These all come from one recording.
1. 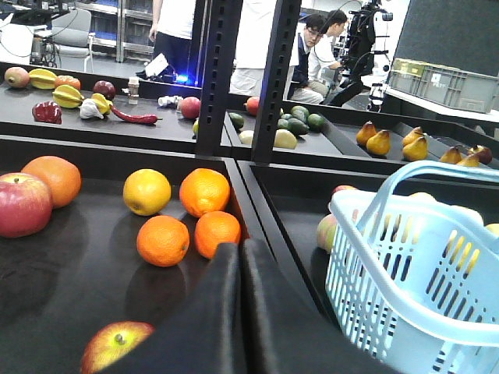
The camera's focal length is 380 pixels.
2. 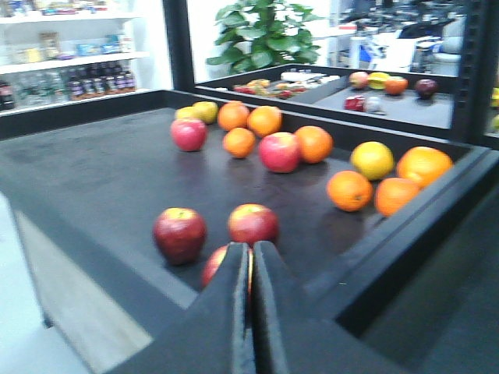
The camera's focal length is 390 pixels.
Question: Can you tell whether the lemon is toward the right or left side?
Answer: Right

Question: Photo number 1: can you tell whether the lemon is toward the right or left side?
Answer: Left

